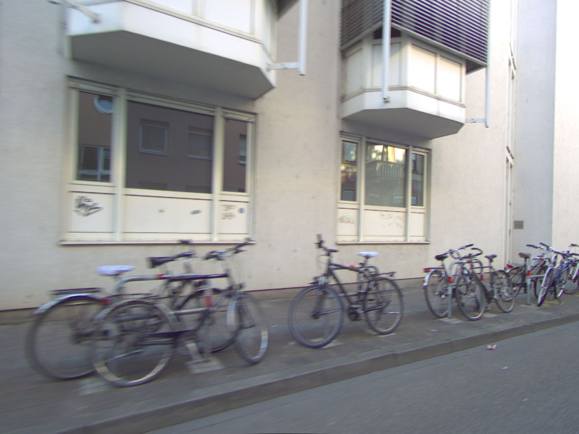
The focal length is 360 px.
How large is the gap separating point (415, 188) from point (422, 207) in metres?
0.54

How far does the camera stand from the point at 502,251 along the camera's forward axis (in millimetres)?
10981

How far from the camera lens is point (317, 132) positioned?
6.70 meters

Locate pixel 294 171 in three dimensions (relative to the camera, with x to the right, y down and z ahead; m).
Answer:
(0.08, -0.78, 6.41)

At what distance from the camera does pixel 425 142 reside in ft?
27.1

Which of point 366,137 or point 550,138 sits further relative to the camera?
point 550,138

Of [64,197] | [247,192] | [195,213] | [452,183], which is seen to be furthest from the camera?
[452,183]

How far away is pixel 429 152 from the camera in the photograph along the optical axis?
27.6 ft

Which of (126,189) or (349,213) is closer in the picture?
(126,189)

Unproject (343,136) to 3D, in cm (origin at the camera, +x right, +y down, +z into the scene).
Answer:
(107, -155, 715)

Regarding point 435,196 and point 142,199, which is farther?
point 435,196

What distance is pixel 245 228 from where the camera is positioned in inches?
239

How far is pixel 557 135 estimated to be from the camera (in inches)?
461

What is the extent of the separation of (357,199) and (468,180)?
149 inches

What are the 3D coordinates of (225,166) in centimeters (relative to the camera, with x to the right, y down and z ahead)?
(-166, -126, 924)

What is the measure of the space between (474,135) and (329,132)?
480 centimetres

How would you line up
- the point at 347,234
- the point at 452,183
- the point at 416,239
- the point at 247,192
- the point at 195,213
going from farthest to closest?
the point at 452,183, the point at 416,239, the point at 347,234, the point at 247,192, the point at 195,213

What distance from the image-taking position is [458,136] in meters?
8.96

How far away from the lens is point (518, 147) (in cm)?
1197

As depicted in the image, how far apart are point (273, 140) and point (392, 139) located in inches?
119

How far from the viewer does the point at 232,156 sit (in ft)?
29.0

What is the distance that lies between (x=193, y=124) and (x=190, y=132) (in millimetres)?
131

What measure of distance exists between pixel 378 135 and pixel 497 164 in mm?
4516
